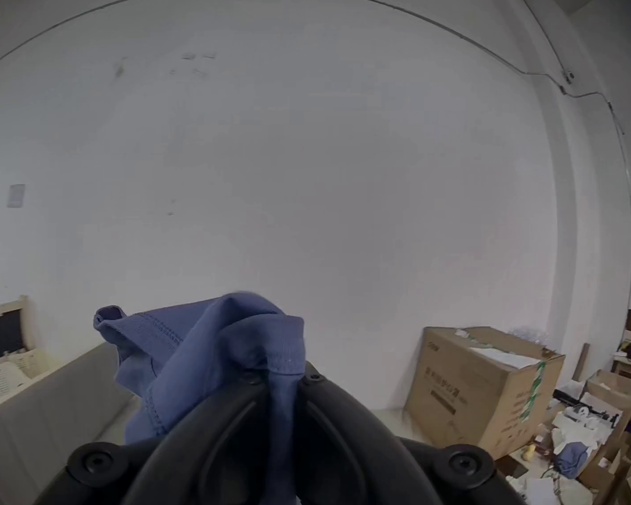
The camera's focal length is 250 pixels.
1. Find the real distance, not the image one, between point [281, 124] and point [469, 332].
Looks like 145.7 cm.
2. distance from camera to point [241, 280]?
Depth: 110.0 cm.
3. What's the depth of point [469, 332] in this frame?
119.1 cm.
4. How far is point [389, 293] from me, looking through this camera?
It's roughly 121.9 cm from the lens.
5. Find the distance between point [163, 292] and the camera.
It's roughly 103.1 cm from the lens.
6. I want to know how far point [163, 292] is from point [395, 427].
Estimated: 133.4 cm.
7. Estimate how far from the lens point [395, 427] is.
It's 105.1 cm away.
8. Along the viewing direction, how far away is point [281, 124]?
The depth is 111.6 cm.
